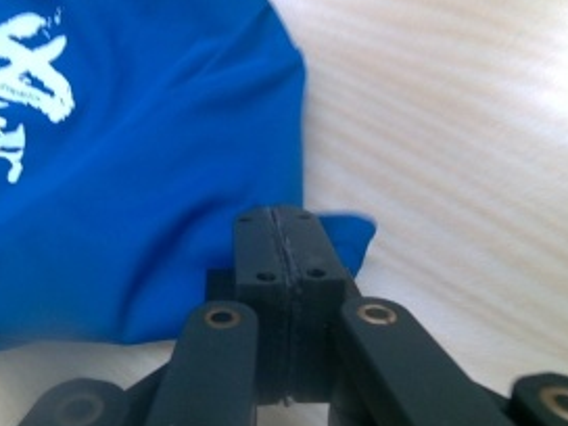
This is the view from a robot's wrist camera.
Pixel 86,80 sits 157 mm from the camera.
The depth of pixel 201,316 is 70 mm.
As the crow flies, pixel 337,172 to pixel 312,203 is 18 mm.
